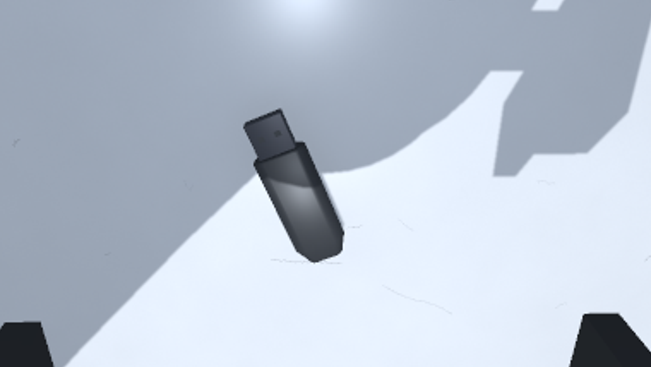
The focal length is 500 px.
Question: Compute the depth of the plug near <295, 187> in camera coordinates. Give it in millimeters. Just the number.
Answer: 154

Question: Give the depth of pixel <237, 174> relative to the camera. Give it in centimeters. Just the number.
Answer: 16

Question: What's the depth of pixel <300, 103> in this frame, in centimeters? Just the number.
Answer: 15

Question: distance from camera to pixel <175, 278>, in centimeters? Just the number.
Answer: 18

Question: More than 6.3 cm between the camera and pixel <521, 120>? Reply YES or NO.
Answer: YES.

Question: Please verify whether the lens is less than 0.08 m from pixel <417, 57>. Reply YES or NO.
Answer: NO.

